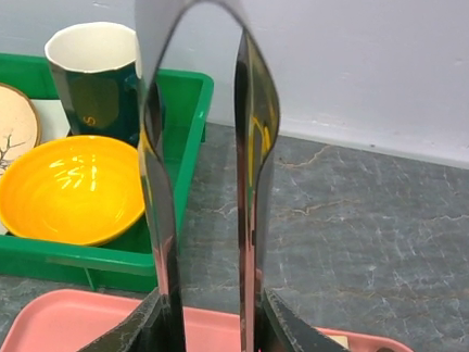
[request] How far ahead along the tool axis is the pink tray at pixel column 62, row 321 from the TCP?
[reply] Roughly 8.2 cm
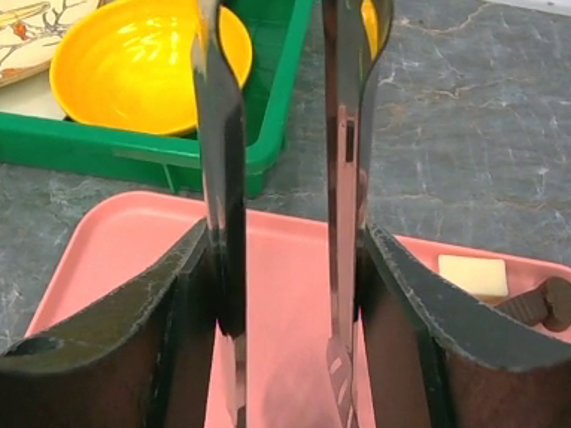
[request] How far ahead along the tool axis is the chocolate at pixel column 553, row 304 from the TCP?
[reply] Roughly 5.6 cm
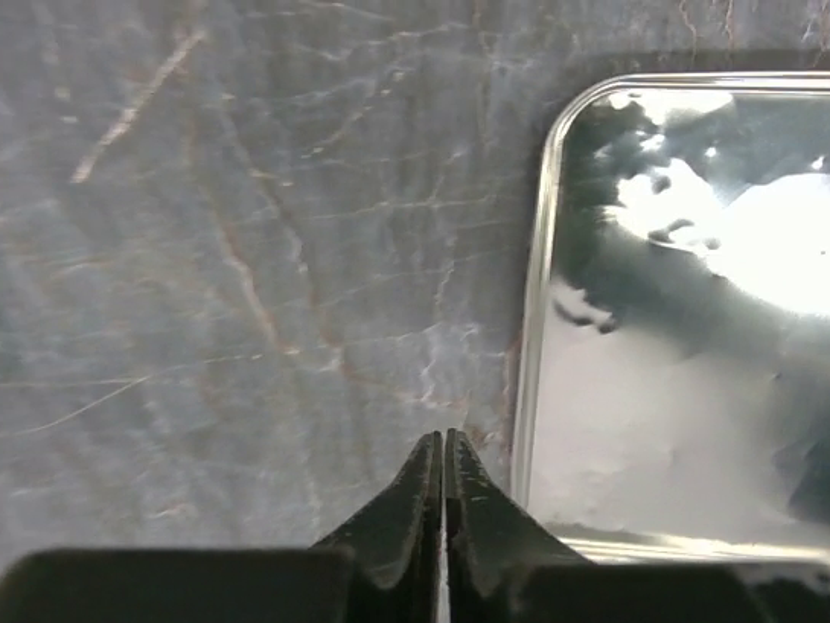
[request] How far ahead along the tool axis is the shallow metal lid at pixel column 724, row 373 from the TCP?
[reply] Roughly 4.6 cm
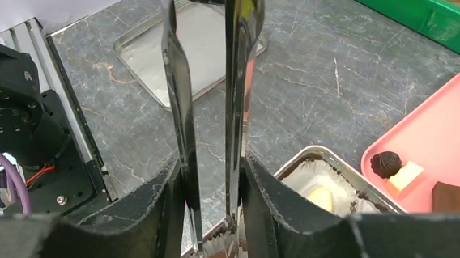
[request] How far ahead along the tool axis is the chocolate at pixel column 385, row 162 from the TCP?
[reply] Roughly 9.0 cm
